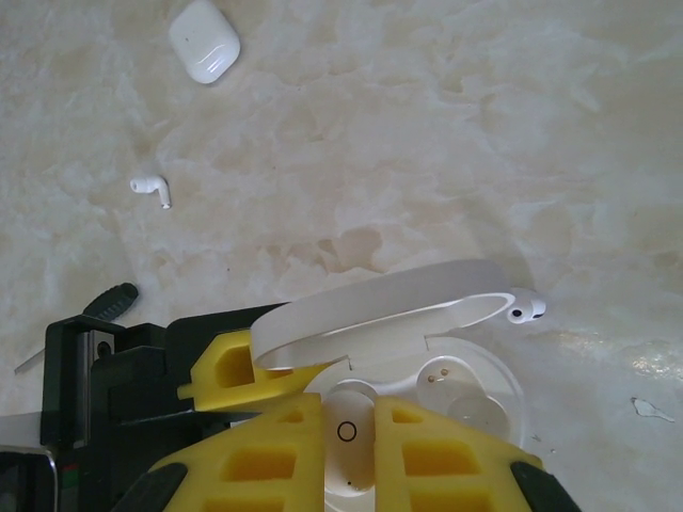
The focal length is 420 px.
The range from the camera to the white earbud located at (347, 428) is 8.7 cm.
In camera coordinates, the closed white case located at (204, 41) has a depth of 28.8 cm.
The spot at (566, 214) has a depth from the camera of 20.6 cm.
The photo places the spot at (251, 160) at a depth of 28.5 cm.
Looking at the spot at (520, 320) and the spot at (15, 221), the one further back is the spot at (15, 221).
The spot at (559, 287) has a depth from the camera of 20.3 cm.
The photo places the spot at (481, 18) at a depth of 23.6 cm.
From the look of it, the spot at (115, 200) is 33.1 cm from the camera.
